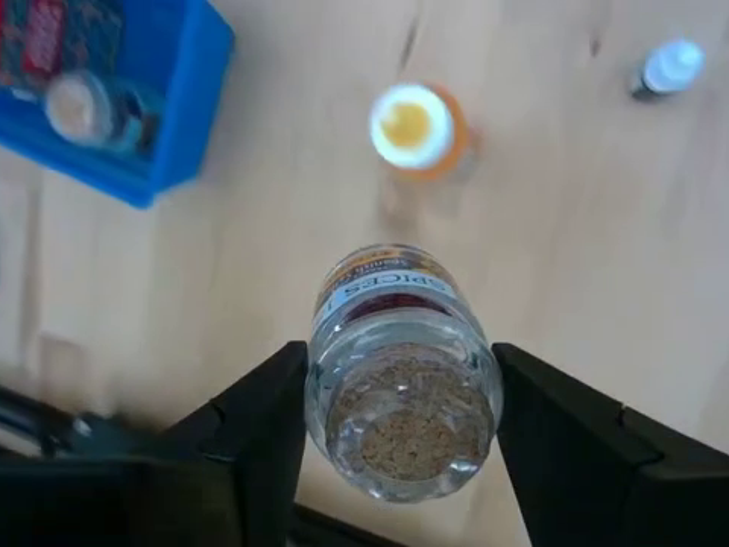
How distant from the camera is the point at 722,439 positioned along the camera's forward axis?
245 millimetres

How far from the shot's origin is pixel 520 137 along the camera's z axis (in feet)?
0.806

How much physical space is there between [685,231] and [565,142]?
0.070m

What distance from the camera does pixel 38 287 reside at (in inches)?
13.97

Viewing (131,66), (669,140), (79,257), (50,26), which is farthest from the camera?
(79,257)

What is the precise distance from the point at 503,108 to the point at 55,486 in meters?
0.250

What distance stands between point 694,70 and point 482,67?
0.299ft

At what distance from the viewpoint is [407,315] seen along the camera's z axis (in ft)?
0.306

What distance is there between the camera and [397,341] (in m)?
0.088

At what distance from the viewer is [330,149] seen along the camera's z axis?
0.274 metres

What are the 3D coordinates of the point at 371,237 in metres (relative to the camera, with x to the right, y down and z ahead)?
(0.004, -0.020, 0.277)

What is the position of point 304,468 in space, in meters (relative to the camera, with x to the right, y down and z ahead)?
(-0.039, 0.127, 0.317)

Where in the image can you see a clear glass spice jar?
[397,373]

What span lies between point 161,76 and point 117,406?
0.232 meters

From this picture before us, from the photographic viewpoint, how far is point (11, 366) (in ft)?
1.241

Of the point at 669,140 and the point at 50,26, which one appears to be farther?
the point at 50,26

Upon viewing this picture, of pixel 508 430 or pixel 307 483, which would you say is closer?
pixel 508 430

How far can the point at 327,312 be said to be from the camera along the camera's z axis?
10.5cm
